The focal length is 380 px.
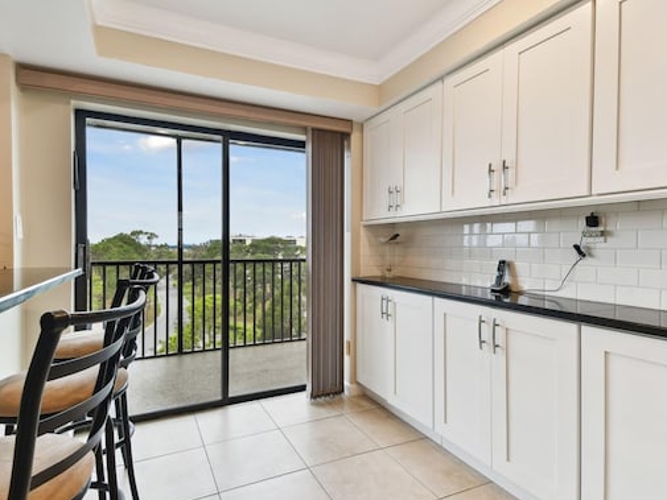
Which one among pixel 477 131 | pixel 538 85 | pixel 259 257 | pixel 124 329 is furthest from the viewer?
pixel 259 257

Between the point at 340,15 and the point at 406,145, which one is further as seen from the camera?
the point at 406,145

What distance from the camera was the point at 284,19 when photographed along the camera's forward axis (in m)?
2.21

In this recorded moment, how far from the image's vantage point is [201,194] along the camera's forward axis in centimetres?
309

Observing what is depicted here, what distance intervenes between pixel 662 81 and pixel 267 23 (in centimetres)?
196

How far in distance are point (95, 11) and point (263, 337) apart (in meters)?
3.30

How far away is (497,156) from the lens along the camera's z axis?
207 centimetres

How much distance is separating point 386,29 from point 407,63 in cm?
29

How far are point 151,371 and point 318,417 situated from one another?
166cm

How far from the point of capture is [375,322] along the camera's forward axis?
2974 millimetres

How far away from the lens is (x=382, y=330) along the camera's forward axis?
9.48ft

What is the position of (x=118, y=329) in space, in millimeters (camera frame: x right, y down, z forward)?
(-683, 249, 1165)

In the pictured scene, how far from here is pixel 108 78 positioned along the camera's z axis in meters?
2.26

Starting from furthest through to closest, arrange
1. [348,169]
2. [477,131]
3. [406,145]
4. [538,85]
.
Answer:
1. [348,169]
2. [406,145]
3. [477,131]
4. [538,85]

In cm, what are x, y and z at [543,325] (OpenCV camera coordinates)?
(93, 33, 173)

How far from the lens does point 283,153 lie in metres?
3.44

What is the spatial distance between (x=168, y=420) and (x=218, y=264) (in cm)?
158

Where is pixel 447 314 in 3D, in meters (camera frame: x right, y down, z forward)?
(0.66, 0.38, 2.27)

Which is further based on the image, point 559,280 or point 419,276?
point 419,276

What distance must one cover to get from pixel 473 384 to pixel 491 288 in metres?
0.58

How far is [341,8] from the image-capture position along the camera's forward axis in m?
2.13

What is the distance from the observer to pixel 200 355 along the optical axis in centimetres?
376

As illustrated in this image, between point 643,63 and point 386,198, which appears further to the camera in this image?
point 386,198
